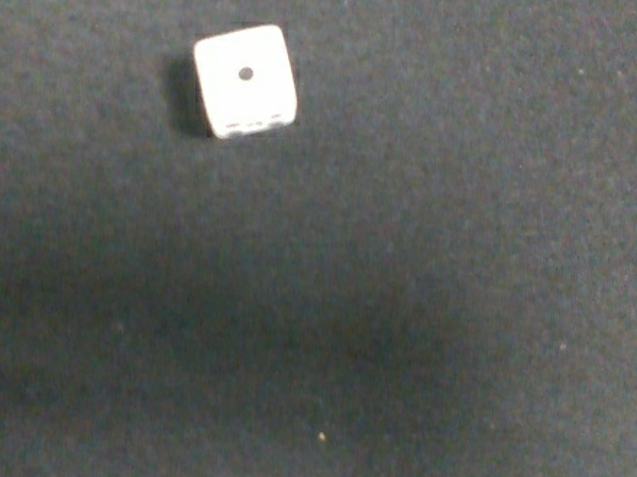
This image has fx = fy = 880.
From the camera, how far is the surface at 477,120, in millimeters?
Approx. 179 mm.

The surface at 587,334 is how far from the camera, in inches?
Approx. 7.0 in.

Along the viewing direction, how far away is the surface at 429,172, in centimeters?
Approx. 17.9 cm.

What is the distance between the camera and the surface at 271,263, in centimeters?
Approx. 17.6 cm.

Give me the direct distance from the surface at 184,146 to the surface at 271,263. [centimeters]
Approx. 2.9 cm.

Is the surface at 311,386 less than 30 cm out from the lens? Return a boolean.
True

